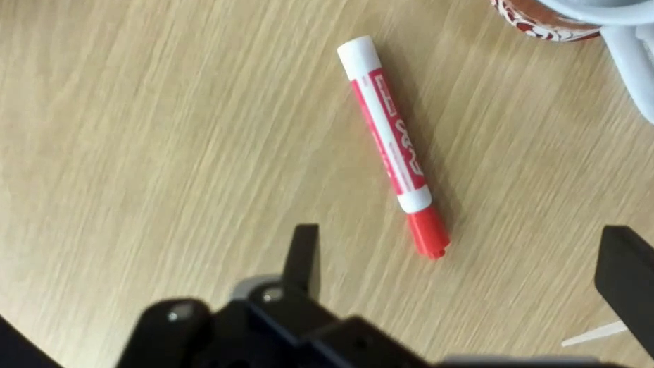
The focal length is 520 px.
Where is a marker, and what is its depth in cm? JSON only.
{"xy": [391, 135], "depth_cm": 26.2}
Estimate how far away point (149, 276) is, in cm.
33.0
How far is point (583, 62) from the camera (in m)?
0.255
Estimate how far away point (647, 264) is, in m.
0.133
